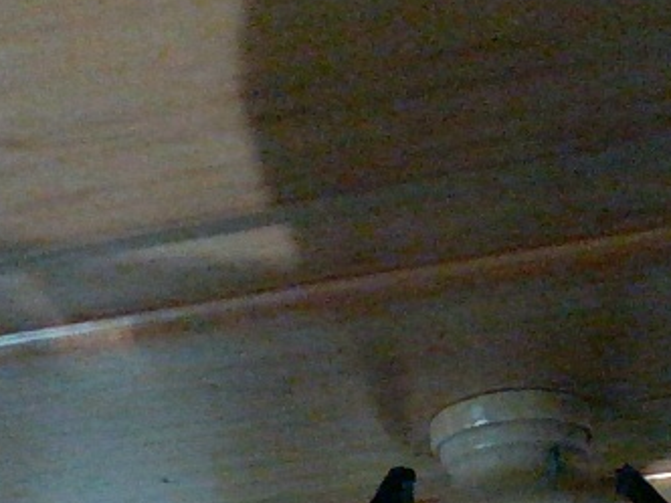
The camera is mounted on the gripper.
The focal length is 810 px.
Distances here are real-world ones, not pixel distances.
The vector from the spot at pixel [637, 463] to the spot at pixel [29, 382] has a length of 7.4 cm.
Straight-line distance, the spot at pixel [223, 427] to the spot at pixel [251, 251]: 3.0 cm.
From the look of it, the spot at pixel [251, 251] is 6.5 cm from the camera.
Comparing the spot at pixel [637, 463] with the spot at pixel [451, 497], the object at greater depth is the spot at pixel [637, 463].
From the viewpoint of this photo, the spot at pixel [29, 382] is 7.9 cm away.
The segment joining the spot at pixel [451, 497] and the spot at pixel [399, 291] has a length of 2.3 cm.
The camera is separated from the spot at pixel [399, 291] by 6.7 cm.
